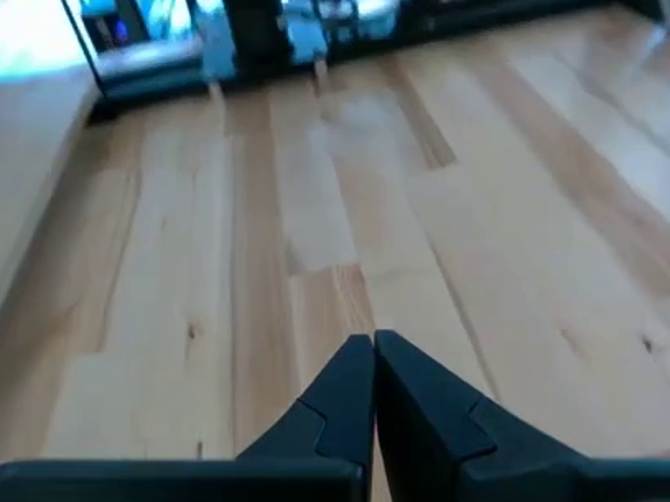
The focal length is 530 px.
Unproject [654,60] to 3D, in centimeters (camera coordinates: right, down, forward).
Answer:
(27.2, -16.3, 46.2)

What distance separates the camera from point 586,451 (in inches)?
8.75

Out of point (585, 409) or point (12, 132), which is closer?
point (585, 409)

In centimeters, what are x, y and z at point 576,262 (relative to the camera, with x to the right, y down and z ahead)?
(13.5, 0.7, 30.1)

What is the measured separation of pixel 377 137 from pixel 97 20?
219.5cm

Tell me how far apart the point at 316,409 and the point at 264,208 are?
320 mm

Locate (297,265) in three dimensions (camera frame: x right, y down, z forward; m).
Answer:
(-0.024, 0.009, 0.332)

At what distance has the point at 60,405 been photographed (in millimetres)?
277

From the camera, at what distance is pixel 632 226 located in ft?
1.038

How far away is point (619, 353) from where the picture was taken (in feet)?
0.837

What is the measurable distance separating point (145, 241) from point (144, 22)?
1.606 metres

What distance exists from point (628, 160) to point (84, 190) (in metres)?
0.414

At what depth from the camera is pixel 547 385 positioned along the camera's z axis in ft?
0.810

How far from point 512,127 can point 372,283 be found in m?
0.192

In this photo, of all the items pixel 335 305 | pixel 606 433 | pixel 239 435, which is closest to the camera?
pixel 606 433

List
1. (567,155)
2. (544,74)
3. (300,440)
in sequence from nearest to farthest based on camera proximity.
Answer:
1. (300,440)
2. (567,155)
3. (544,74)

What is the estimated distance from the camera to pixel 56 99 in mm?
477

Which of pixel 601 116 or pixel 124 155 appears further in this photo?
pixel 124 155

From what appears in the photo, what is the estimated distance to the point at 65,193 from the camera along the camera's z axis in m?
0.440

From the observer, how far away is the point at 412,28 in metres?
0.550

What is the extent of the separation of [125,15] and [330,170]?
159.3cm

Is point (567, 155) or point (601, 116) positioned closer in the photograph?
point (567, 155)

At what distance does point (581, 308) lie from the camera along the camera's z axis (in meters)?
0.277
